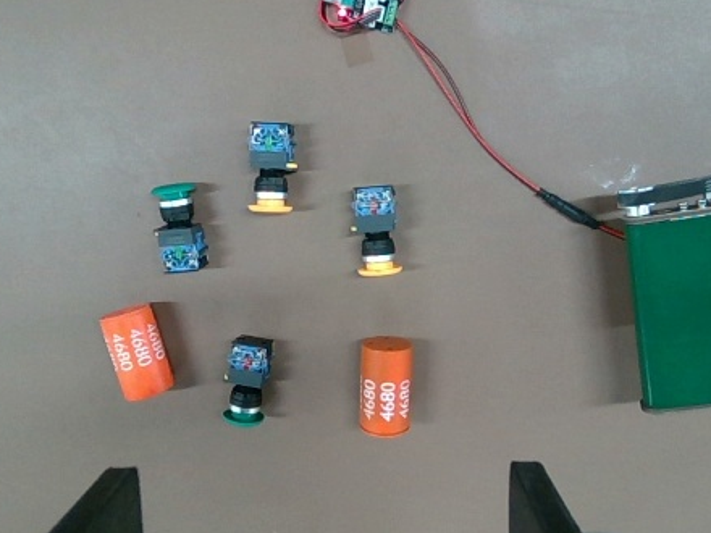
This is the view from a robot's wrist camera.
Give me the range from the camera to point (217,380).
It's 61.0 cm away.

Which one is closer up, point (679,209) or point (451,297)?
Point (679,209), by the look of it.

Camera distance of point (239,167)?
56.9 cm, roughly.

Estimate, in the real 3D scene, the distance from point (42,86) to point (458,472).
Close to 52.9 cm.

what is distance of point (8,377) to the camera
Approximately 63.5 cm.

How far does the camera sit from point (42,86)?
I'd estimate 57.5 cm.

